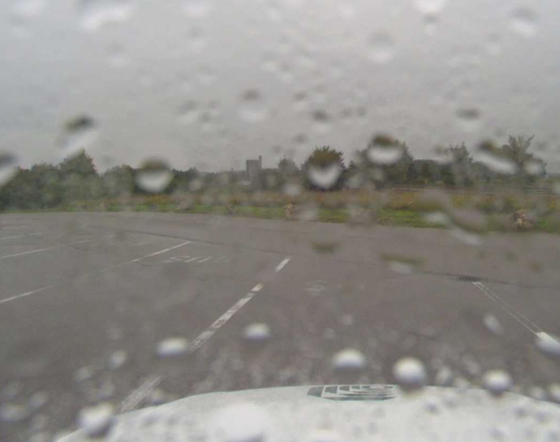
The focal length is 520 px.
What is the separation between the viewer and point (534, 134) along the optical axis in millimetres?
61238

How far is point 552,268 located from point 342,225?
1111 centimetres

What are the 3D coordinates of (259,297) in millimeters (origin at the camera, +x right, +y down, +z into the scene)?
(-249, 1102, 7936)

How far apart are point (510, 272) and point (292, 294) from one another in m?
4.01

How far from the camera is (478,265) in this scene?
9.72m

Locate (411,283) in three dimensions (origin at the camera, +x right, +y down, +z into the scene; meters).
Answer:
(2.21, 1.01, 8.43)

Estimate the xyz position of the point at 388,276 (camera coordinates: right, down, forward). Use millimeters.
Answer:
(1975, 973, 9211)

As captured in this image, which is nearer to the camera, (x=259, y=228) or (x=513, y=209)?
(x=513, y=209)

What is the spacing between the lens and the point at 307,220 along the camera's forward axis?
22390mm

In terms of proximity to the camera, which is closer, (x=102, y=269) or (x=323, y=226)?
(x=102, y=269)

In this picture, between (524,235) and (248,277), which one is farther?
(524,235)

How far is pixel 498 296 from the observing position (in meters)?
7.14

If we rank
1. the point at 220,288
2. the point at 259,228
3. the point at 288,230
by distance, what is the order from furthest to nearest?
the point at 259,228
the point at 288,230
the point at 220,288

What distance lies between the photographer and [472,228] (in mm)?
15813

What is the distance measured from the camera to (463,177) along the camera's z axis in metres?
75.4

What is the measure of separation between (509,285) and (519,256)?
2930 mm

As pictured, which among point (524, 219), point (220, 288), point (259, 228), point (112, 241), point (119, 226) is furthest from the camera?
point (119, 226)

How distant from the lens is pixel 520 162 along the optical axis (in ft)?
199

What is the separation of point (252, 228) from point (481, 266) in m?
11.6

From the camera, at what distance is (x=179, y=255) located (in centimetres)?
1314

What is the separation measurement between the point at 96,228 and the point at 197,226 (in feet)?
14.7

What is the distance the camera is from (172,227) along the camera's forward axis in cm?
2251

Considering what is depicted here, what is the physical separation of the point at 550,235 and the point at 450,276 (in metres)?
6.28
